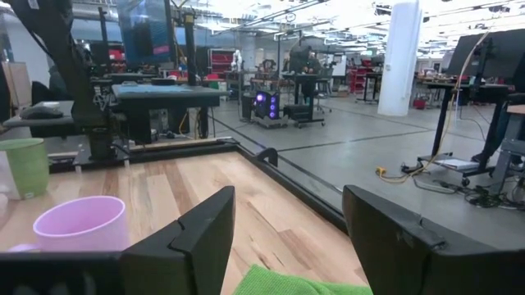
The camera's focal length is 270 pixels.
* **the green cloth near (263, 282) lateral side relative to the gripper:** left
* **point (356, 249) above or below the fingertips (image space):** below
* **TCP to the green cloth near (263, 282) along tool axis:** 9.8 centimeters
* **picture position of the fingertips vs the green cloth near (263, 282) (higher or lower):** higher
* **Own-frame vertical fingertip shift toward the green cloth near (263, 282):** down
